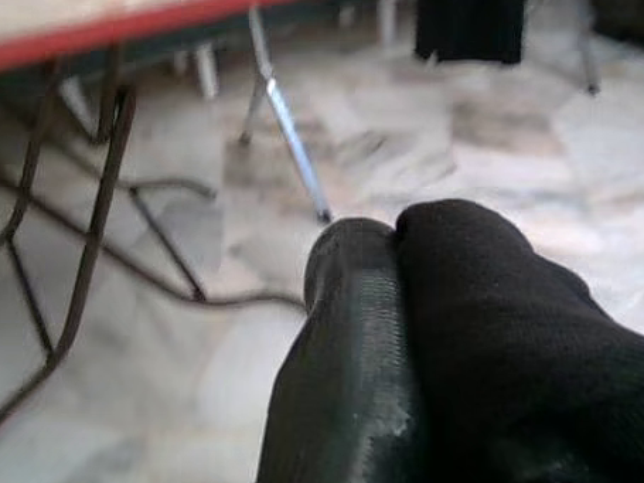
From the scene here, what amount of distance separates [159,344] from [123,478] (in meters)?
0.26

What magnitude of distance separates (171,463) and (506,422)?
97.3 cm

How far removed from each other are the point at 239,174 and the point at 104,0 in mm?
1061

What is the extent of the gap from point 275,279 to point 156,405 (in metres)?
0.35

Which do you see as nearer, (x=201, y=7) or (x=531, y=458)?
(x=531, y=458)

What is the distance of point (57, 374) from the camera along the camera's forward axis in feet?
3.57

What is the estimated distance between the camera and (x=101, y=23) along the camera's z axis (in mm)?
469

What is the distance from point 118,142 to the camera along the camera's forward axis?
822 millimetres

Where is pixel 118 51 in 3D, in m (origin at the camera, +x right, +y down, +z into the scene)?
(-0.266, -0.248, 0.759)

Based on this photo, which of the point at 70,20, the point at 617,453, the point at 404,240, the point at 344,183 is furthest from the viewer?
the point at 344,183

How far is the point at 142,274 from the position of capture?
0.91 metres

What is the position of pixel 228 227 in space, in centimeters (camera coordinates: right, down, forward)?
(-21.9, -3.4, 138.2)

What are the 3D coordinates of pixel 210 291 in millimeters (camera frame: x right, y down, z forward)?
(-232, 103, 1229)

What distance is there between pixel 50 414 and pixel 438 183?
38.59 inches

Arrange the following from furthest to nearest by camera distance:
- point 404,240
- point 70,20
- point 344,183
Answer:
point 344,183 > point 70,20 > point 404,240

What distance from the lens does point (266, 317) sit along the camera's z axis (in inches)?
45.70

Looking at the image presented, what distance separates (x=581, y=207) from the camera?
1366 millimetres

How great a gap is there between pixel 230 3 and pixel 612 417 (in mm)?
525

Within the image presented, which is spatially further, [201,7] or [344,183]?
[344,183]

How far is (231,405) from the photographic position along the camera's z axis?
40.18 inches

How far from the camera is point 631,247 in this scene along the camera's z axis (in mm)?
1250

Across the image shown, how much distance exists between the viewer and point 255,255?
1301mm
